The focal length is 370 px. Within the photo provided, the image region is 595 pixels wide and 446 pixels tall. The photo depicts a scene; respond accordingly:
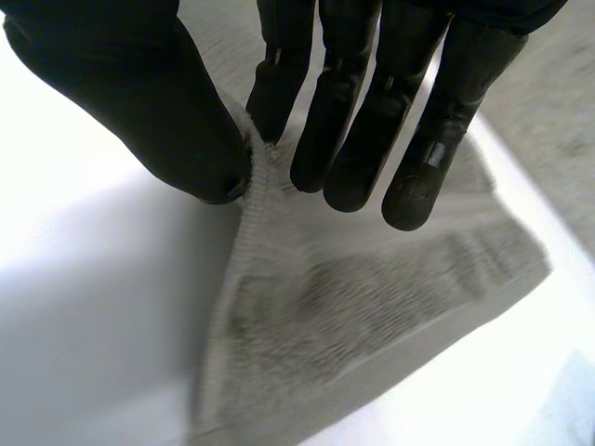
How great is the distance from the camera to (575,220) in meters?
0.54

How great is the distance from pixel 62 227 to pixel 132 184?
33 mm

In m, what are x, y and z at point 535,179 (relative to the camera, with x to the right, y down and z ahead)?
(0.380, -0.064, 0.573)

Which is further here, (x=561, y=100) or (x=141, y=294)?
(x=561, y=100)

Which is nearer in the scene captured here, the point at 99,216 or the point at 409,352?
the point at 99,216

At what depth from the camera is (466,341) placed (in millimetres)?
230

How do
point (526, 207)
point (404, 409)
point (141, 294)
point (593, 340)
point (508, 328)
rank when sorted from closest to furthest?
1. point (141, 294)
2. point (404, 409)
3. point (508, 328)
4. point (593, 340)
5. point (526, 207)

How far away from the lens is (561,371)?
281 mm

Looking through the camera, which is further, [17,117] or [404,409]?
[404,409]

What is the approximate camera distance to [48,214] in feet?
0.44

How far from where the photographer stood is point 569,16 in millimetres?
518

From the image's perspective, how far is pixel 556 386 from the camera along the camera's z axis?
265 millimetres

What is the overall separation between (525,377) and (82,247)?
0.28m

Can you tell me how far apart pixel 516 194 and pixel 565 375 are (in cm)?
26.5

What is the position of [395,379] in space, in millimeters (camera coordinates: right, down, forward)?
(50, 79, 181)

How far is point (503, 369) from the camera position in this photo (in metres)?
0.24

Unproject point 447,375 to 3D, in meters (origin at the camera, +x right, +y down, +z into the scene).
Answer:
(0.086, 0.088, 0.204)

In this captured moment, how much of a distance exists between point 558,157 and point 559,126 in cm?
4.5

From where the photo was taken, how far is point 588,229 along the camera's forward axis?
1.755 ft

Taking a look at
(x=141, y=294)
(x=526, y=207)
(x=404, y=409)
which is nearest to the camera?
(x=141, y=294)

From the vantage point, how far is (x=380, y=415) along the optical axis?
0.17 meters

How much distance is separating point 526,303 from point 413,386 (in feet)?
0.61

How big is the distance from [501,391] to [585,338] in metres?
0.19
